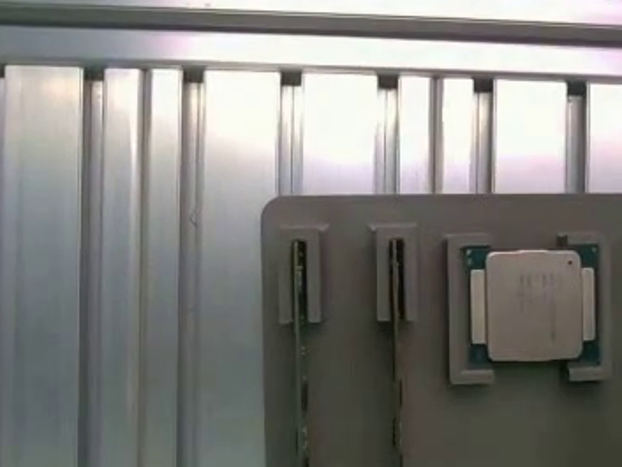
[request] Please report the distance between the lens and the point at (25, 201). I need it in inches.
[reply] It's roughly 11.6 inches from the lens.
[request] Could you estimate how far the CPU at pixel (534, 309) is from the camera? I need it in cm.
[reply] Roughly 25.9 centimetres.
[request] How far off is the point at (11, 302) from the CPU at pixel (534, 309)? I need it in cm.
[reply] About 20.9 centimetres.
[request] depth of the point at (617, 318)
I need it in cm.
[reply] It's about 27.1 centimetres away.
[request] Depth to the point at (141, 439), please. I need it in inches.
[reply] 11.2 inches or so.
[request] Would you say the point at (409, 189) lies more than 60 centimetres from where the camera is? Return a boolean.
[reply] false
